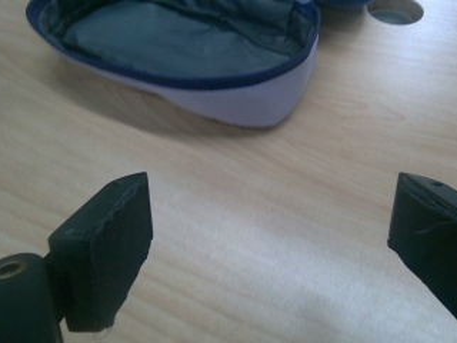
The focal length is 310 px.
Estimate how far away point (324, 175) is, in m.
0.194
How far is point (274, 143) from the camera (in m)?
0.209
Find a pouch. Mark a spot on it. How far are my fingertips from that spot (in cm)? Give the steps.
Where the fingertips would meet: pixel (268, 189), depth ≈ 11.2 cm
Pouch: pixel (220, 53), depth ≈ 24.9 cm
Forward = object depth - fingertip depth = 24.9 - 11.2 = 13.7 cm
Right of the fingertips ≈ -2.7 cm
Down from the fingertips ≈ -10.1 cm
Total distance = √(forward² + right² + down²) = √(13.7² + (-2.7)² + (-10.1)²) = 17.2 cm
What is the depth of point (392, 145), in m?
0.204
